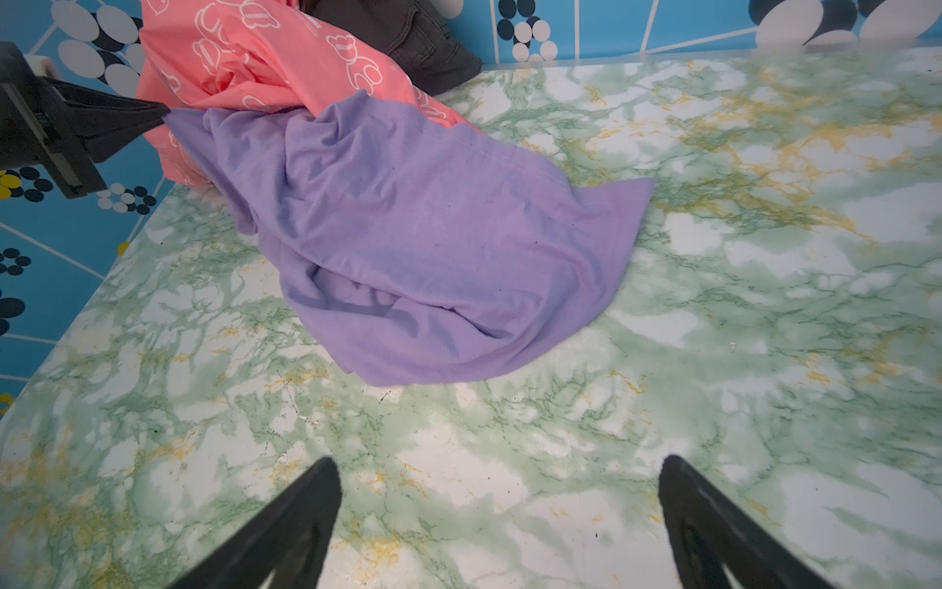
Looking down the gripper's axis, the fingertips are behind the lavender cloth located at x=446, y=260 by 23.9 cm.
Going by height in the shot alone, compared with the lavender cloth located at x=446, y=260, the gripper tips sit lower.
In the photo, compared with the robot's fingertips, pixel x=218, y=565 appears lower.
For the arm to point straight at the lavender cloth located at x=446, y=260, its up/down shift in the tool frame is 3.8 cm down.
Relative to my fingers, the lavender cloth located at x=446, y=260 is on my left.
